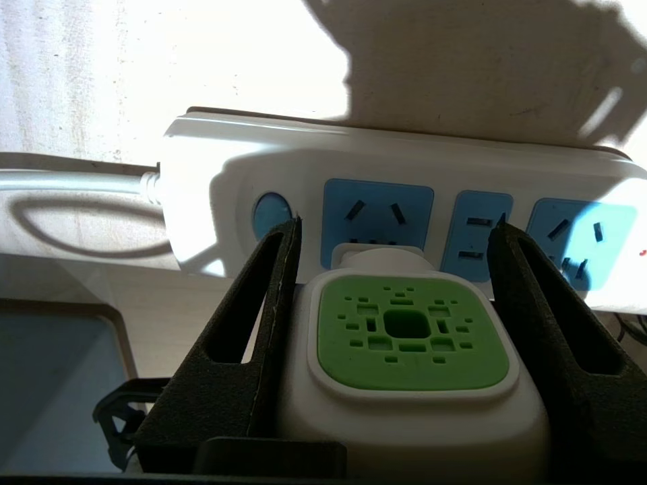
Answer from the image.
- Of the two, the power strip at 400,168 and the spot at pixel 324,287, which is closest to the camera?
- The spot at pixel 324,287.
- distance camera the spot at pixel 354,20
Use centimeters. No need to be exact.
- 15 cm.
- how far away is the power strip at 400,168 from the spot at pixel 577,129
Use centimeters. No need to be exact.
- 7 cm.
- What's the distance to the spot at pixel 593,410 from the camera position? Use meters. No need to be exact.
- 0.06 m.
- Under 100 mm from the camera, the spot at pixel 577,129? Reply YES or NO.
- NO.
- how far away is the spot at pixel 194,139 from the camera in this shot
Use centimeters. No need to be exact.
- 15 cm.
